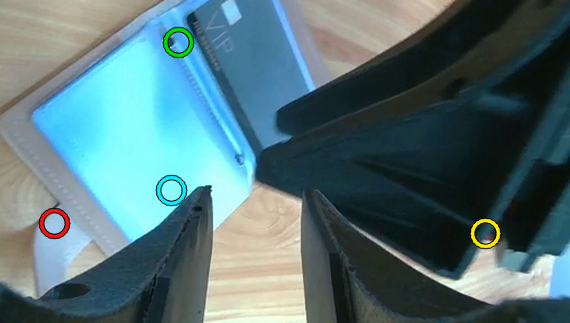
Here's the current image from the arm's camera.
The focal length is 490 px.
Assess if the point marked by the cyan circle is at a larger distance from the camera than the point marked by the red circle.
yes
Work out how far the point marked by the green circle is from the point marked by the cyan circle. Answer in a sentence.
A string stretched from the point marked by the green circle to the point marked by the cyan circle would measure 6.8cm.
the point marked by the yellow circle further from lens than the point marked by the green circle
no
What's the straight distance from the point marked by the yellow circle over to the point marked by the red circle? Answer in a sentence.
The point marked by the yellow circle and the point marked by the red circle are 15.9cm apart.
